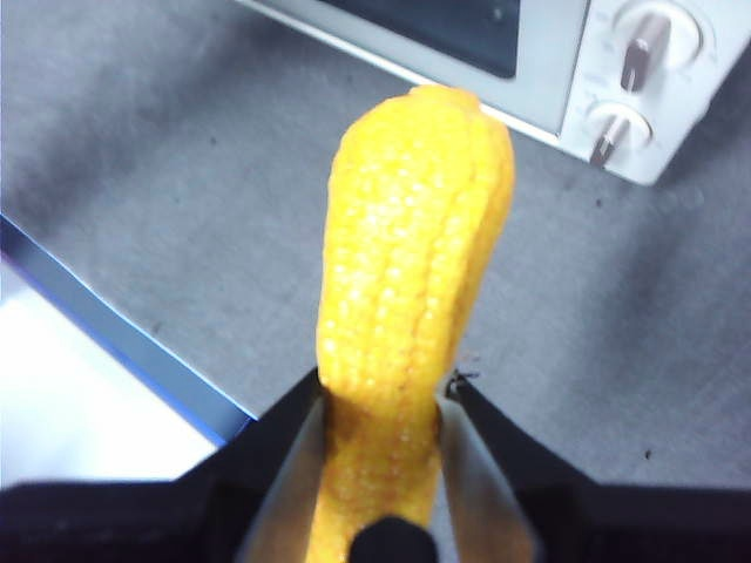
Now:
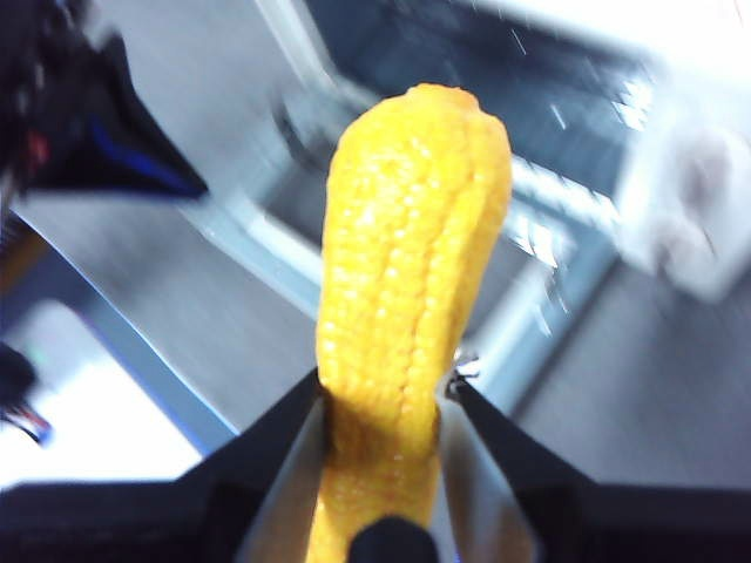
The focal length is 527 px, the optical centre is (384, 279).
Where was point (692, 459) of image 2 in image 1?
[632, 347]
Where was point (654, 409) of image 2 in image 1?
[595, 303]
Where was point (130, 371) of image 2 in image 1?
[58, 306]
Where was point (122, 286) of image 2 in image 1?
[39, 217]
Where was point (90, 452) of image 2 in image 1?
[26, 391]
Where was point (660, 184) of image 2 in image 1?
[599, 62]
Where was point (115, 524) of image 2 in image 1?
on the gripper
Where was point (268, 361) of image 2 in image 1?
[206, 285]
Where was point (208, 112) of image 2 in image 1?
[115, 17]
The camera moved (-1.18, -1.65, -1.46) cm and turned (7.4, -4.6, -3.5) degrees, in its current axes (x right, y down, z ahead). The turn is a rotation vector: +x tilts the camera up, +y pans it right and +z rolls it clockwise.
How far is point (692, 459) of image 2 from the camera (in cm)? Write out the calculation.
Same point in image 1: (632, 347)
Lens distortion: small
Corrected for the turn = (632, 347) rotated by (-7.4, 4.6, 3.5) degrees = (687, 440)
Parallax in y = 440 − 459 = -19 px
Pixels from centre = 440 − 279 = 161 px
Depth = (focal length × move down − pixels from centre × move ahead) ÷ parallax = (527 × (-1.65) − 161 × (-1.46)) ÷ (-19) = (-869.55 − (-235.06)) ÷ (-19) = -634.49 ÷ (-19) = 33.4 cm
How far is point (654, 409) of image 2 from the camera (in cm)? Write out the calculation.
Same point in image 1: (595, 303)
Lens distortion: small
Corrected for the turn = (595, 303) rotated by (-7.4, 4.6, 3.5) degrees = (646, 389)
Parallax in y = 389 − 409 = -20 px
Pixels from centre = 389 − 279 = 110 px
Depth = (focal length × move down − pixels from centre × move ahead) ÷ parallax = (527 × (-1.65) − 110 × (-1.46)) ÷ (-20) = (-869.55 − (-160.6)) ÷ (-20) = -708.95 ÷ (-20) = 35.4 cm
